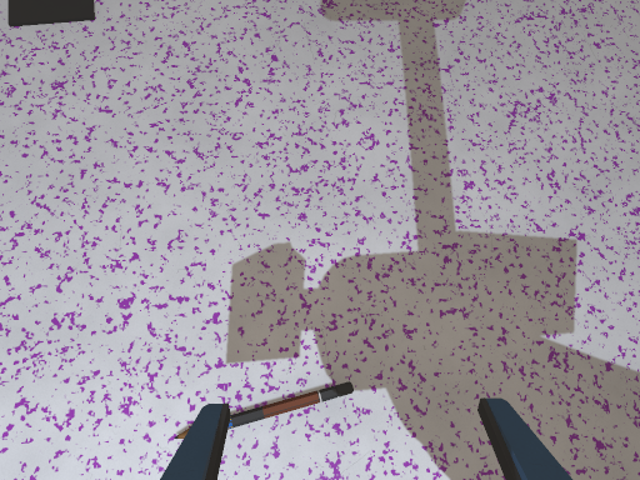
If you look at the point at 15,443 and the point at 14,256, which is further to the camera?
the point at 14,256

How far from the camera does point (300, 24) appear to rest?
0.36 metres

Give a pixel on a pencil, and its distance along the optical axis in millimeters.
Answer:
[285, 405], 249 millimeters

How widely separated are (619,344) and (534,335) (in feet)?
0.20

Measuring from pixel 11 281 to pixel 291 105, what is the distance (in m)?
0.23

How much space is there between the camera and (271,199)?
11.86 inches

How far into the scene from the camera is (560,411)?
270 millimetres

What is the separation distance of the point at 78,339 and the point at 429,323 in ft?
0.74

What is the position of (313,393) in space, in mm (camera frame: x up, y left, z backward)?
(-94, 4, -254)

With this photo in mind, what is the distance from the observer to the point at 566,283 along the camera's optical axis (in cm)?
30.2

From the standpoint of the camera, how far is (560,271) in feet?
1.00

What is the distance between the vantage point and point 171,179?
299 mm

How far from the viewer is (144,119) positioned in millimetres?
313

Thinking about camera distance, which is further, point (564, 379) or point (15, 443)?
point (564, 379)

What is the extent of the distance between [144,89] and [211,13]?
0.09 meters

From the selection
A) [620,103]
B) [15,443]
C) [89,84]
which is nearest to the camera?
[15,443]

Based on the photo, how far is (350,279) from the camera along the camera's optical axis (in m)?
0.29

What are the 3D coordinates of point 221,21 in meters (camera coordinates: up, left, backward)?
(0.185, 0.083, -0.353)
